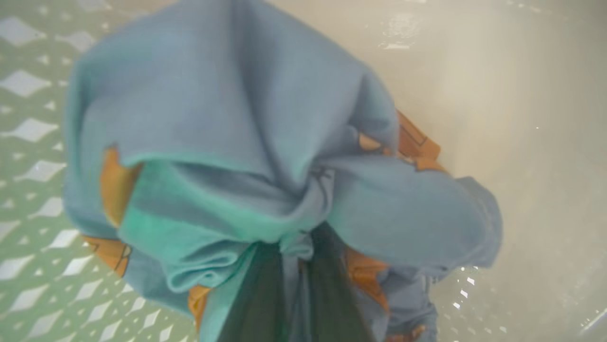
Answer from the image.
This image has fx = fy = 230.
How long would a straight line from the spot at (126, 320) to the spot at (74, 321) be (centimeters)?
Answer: 2.3 cm
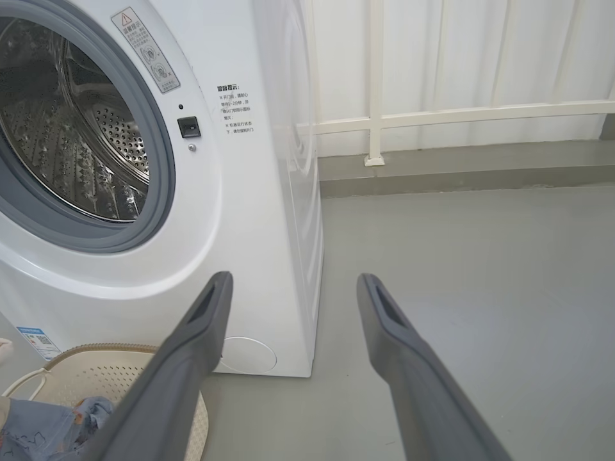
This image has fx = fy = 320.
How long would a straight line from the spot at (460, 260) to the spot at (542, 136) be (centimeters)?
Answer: 74.1 cm
